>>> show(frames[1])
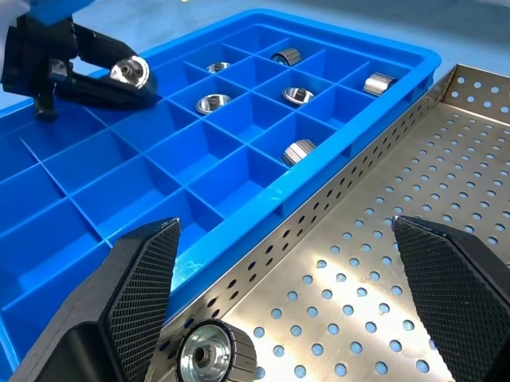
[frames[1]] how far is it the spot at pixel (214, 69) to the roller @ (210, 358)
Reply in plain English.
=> ~291 millimetres
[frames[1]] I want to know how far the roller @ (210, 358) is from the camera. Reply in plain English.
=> Roughly 152 millimetres.
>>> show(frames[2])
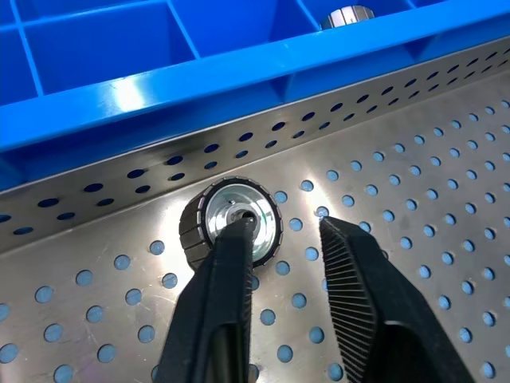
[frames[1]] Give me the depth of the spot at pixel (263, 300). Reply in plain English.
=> Approximately 200 millimetres.
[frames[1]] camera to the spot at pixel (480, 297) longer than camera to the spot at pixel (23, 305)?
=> no
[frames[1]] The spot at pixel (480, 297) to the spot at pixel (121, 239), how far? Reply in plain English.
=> Somewhere around 82 millimetres.
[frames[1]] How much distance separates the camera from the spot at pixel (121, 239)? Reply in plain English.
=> Roughly 79 millimetres.
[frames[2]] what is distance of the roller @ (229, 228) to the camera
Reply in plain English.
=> Close to 89 millimetres.
